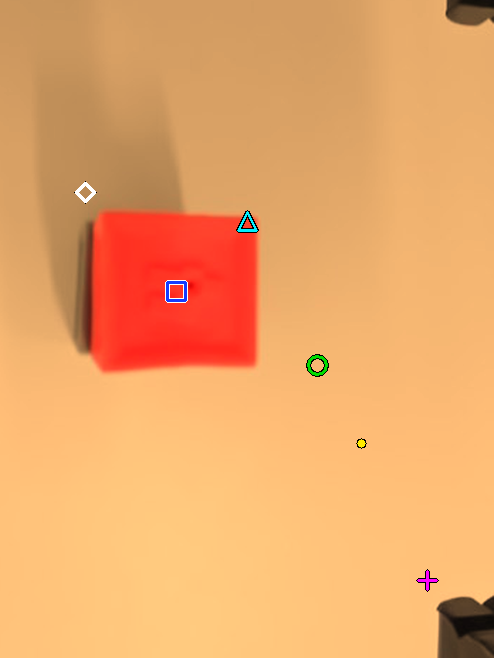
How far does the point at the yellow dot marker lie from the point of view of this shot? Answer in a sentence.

From where the picture was taken, the point at the yellow dot marker is about 38.2 cm away.

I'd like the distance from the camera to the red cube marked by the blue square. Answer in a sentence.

Relative to the camera, the red cube marked by the blue square sits at a depth of 24.9 cm.

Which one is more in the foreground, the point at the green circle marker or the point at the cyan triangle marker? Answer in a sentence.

In the depth comparison of the point at the green circle marker and the point at the cyan triangle marker, the closer one is the point at the cyan triangle marker.

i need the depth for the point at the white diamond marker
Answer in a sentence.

The point at the white diamond marker lies at roughly 34.1 cm from the camera.

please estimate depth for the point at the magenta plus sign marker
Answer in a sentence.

The point at the magenta plus sign marker sits 39.5 cm from the camera.

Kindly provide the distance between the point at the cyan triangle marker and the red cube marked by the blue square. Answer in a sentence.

The point at the cyan triangle marker and the red cube marked by the blue square sit about 3.5 cm from each other.

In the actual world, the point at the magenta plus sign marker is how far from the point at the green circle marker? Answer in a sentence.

Measured point to point, the point at the magenta plus sign marker and the point at the green circle marker are 13.4 cm apart.

